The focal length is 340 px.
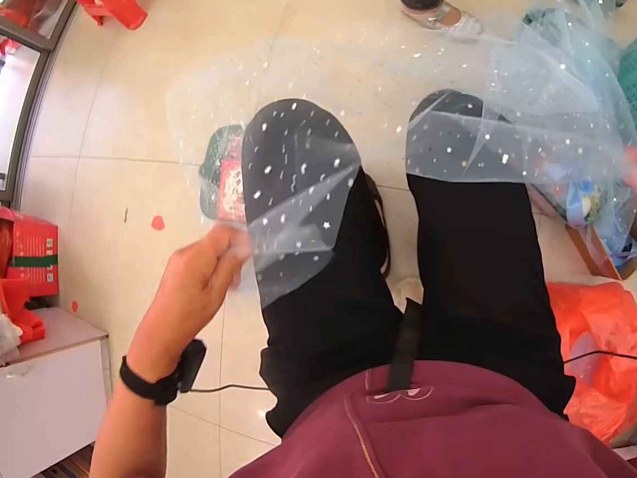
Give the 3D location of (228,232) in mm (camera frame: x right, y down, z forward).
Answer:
(-84, -6, 310)

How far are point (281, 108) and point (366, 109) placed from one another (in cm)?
45.2

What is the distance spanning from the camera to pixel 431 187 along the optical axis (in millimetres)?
435

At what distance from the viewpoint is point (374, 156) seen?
77.5 cm

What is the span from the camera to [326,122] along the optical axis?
0.373m

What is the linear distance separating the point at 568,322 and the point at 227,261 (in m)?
0.649

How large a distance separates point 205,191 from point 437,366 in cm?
63.5

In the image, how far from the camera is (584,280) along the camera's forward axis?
69.1 cm

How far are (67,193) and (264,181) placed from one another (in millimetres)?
1150

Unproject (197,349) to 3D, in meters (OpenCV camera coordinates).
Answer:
(-0.139, 0.124, 0.357)

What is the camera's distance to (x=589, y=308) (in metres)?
0.488

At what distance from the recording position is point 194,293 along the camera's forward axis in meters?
0.289

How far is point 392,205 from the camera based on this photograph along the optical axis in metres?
0.784

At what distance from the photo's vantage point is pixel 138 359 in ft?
0.926

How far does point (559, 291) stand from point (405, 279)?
1.212ft

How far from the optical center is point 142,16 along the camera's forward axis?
96.5cm

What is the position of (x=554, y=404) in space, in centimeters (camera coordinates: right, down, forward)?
(27.0, 19.7, 29.2)
